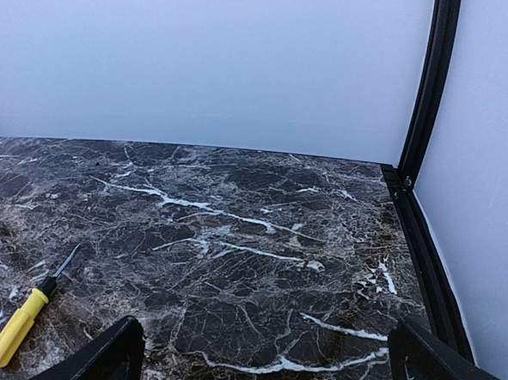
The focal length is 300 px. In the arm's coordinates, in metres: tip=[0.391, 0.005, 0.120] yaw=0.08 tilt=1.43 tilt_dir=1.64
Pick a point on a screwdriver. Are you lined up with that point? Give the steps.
Screwdriver: pixel (26, 315)
Spot straight below the gripper: below the picture
Offset right in the picture: about -0.200 m
Offset up in the picture: about 0.036 m
Picture right, in the arm's axes = (cos(yaw), sin(yaw)) = (cos(0.08), sin(0.08)) = (0.997, 0.080)
Picture up, in the arm's axes = (-sin(yaw), cos(yaw)) = (-0.080, 0.997)
Move = offset right * picture right + offset up * picture up = -0.200 * (0.997, 0.080) + 0.036 * (-0.080, 0.997) = (-0.202, 0.020) m
Target = tip + move = (0.391, 0.005) + (-0.202, 0.020) = (0.189, 0.025) m
Distance to move = sqrt((-0.202)^2 + 0.020^2) = 0.203 m
Lined up (within 0.02 m)? 0.203 >= 0.02, so no
